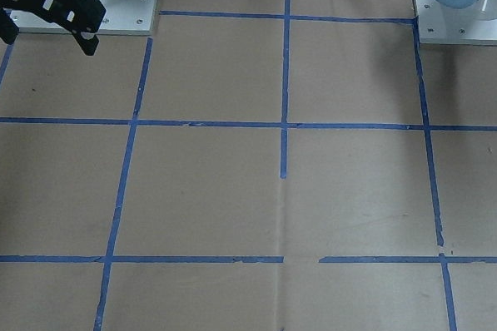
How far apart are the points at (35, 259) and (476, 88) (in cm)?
76.5
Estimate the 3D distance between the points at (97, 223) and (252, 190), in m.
0.235
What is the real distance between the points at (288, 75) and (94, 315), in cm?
49.9
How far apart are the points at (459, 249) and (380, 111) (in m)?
0.276
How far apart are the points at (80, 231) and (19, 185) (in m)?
0.133
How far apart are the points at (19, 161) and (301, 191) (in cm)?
44.6
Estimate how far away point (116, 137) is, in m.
0.943
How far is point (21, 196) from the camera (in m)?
0.880
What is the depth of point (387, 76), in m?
1.030
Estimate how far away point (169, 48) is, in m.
1.039
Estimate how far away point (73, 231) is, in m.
0.859
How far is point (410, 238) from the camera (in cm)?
87.5
